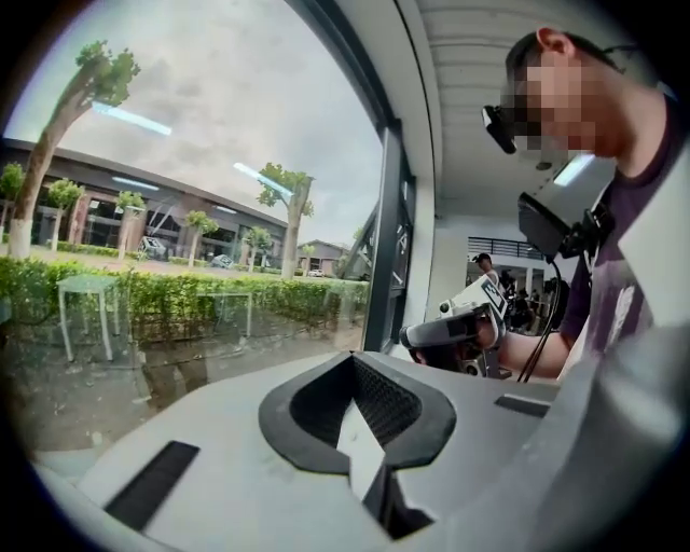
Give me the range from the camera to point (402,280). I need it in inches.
67.6 inches
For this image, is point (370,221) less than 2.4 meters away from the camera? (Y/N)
Y
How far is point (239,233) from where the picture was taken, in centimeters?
46.4 centimeters
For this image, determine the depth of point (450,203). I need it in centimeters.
248.5 centimeters
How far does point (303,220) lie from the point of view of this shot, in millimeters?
659 millimeters
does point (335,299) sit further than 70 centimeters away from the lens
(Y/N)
Y
